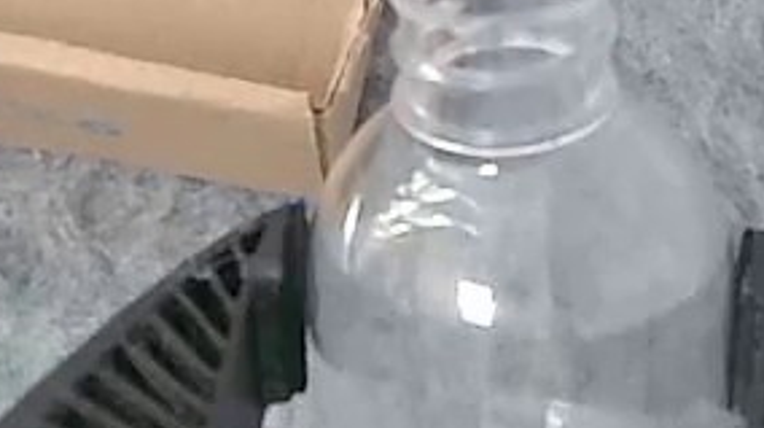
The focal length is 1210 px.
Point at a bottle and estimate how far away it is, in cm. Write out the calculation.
Pixel: (525, 240)
Edges: (313, 317), (724, 317)
Span in pixels = 724 − 313 = 411 px
Real span ≈ 4.4 cm
Depth = focal length × real span ÷ span in pixels = 1210 × 4.4 ÷ 411 = 13.0 cm
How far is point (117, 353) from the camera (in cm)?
10.9
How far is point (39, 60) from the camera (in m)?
0.196
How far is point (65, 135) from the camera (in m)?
0.227
